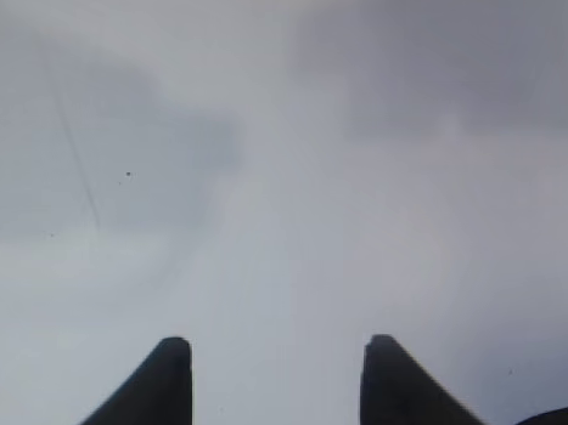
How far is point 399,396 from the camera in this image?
0.093 meters

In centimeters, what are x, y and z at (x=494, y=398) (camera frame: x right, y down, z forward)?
(8.4, 7.5, 24.3)

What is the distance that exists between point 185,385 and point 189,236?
0.117 meters

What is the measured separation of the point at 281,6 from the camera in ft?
0.689

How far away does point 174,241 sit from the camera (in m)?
0.222

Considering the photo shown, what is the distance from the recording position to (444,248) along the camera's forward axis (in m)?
0.231

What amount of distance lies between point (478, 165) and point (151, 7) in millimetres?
131

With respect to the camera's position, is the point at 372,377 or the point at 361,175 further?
the point at 361,175

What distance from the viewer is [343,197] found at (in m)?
0.224

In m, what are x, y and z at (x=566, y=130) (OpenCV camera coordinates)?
(0.104, -0.030, 0.227)

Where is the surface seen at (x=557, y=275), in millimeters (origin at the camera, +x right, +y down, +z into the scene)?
(106, 24, 237)

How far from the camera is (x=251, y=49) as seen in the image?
212 mm

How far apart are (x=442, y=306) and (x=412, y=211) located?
0.040m

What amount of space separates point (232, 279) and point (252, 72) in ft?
0.253

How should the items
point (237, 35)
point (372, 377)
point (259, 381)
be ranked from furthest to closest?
point (259, 381), point (237, 35), point (372, 377)

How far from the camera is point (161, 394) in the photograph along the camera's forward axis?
0.302 feet

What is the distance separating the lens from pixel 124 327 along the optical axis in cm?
22.6

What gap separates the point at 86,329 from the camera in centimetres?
22.4

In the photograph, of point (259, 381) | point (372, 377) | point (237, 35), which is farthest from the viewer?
point (259, 381)

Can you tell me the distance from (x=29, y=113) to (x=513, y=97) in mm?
173

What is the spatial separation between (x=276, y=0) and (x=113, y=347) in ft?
0.463

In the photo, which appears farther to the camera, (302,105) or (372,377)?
(302,105)
